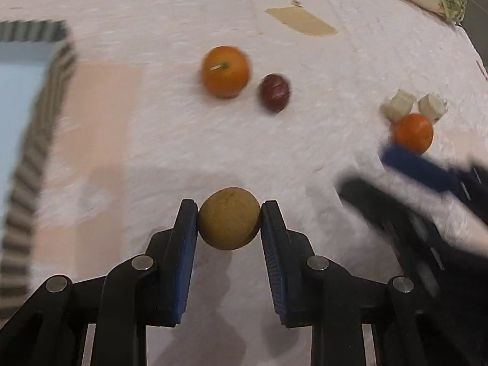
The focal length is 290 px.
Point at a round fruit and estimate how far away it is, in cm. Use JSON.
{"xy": [227, 68], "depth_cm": 17.2}
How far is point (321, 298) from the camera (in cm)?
6.6
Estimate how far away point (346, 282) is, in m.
0.068
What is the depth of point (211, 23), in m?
0.227
